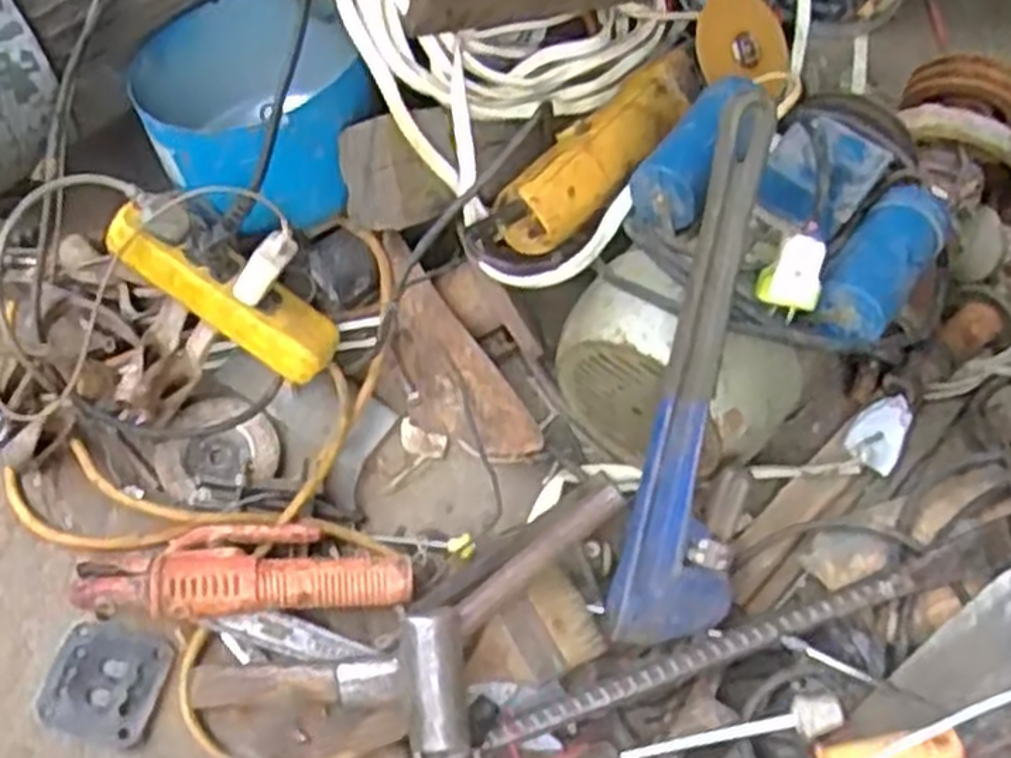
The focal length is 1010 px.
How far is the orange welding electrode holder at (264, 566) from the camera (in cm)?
71.4
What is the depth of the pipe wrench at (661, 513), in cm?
65.8
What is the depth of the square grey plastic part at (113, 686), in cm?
73.1
